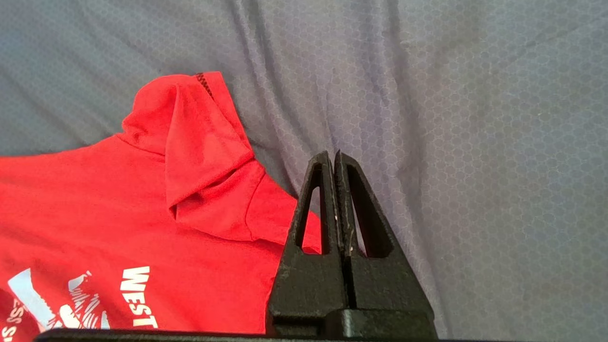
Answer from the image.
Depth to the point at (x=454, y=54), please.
234mm, roughly.

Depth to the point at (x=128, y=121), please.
275mm, roughly.

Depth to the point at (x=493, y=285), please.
207mm, roughly.

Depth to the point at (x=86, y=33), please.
332mm, roughly.

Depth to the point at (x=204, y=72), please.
272mm, roughly.

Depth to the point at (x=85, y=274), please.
279mm, roughly.

